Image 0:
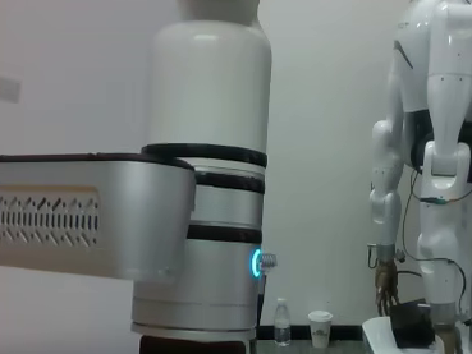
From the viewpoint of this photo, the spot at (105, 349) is seventy-eight centimetres away.
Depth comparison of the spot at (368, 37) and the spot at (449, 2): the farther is the spot at (368, 37).
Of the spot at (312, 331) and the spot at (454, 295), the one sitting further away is the spot at (312, 331).
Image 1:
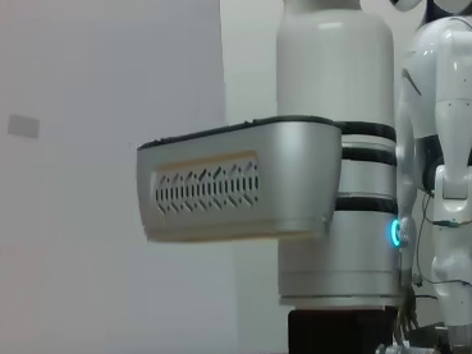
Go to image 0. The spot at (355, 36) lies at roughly two hundred sixty-four centimetres from the camera.
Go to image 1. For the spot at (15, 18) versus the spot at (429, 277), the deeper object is the spot at (429, 277).
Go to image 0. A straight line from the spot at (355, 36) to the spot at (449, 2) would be eighty-two centimetres long.
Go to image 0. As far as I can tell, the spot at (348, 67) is two hundred sixty-seven centimetres from the camera.
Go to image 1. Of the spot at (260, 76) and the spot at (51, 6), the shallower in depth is the spot at (51, 6).
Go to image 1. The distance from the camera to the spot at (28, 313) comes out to eighty centimetres.
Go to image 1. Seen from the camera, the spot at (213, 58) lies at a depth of seventy-seven centimetres.
